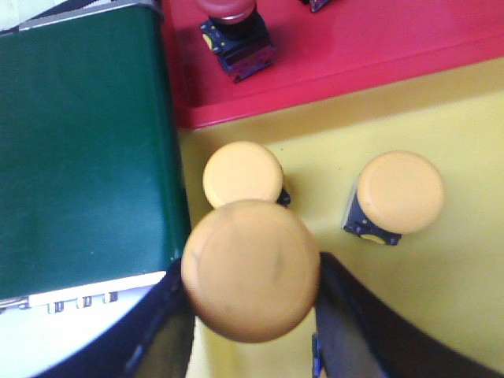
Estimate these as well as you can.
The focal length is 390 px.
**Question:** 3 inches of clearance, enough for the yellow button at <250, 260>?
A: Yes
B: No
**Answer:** A

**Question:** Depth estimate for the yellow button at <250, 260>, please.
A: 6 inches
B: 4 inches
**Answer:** B

